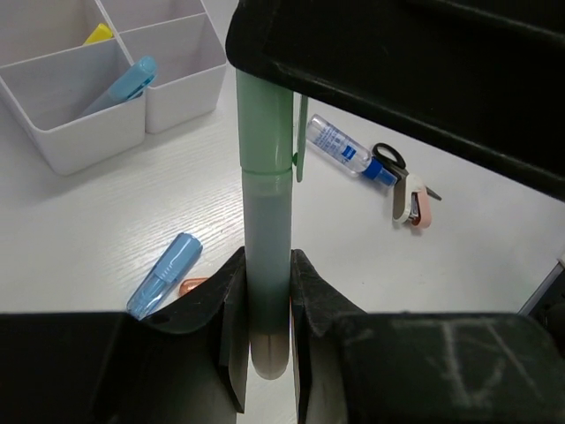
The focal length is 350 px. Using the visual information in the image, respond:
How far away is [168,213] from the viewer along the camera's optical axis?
0.339 meters

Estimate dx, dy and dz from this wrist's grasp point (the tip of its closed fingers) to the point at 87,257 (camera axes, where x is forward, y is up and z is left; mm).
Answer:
(149, -19, 166)

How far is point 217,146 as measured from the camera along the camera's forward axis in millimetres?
389

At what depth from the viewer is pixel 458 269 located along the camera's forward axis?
17.05 inches

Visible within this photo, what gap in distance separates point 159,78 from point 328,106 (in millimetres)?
223

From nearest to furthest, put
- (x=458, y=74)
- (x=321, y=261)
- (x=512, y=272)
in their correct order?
(x=458, y=74)
(x=321, y=261)
(x=512, y=272)

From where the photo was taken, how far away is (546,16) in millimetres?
61

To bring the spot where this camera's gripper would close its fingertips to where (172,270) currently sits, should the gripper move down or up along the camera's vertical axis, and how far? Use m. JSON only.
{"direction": "down", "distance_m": 0.031}

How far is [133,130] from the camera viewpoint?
332 millimetres

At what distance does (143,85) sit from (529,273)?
0.527 metres

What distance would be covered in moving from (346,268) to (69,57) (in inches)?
12.64

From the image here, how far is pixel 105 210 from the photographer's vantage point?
32.0 centimetres

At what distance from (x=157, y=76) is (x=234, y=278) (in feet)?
1.072

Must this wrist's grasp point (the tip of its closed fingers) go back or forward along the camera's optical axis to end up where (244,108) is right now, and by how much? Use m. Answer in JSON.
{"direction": "back", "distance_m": 0.061}

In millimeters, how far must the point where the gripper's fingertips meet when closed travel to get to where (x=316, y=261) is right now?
227

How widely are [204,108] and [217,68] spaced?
58 mm

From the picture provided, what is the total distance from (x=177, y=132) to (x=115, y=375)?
0.379m

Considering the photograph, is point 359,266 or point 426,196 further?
point 426,196

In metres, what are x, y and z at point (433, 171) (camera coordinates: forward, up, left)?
(0.492, 0.064, -0.213)

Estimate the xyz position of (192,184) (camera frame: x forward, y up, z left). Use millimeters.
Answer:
(360, 34, 96)

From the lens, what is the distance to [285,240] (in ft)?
0.345

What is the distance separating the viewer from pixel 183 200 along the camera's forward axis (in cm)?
34.9

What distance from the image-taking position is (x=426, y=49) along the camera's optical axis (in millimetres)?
68

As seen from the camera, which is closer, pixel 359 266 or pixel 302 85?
pixel 302 85

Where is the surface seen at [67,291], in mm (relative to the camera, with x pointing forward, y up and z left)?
(283, -61, 180)

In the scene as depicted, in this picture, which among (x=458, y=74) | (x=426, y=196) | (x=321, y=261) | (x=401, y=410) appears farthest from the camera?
(x=426, y=196)

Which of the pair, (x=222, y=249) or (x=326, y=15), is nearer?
(x=326, y=15)
